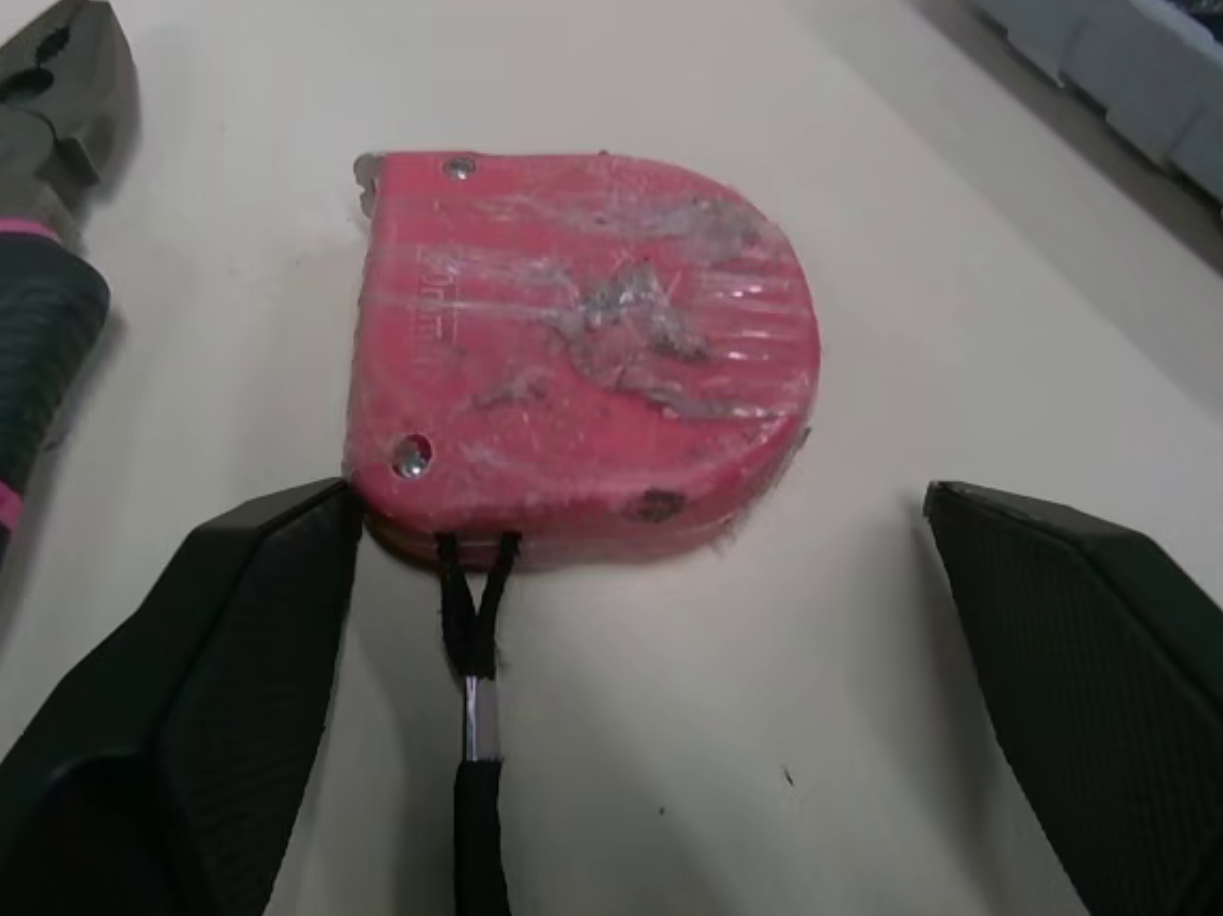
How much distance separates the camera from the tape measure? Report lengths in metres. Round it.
0.10 metres
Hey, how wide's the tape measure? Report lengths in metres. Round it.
0.05 metres
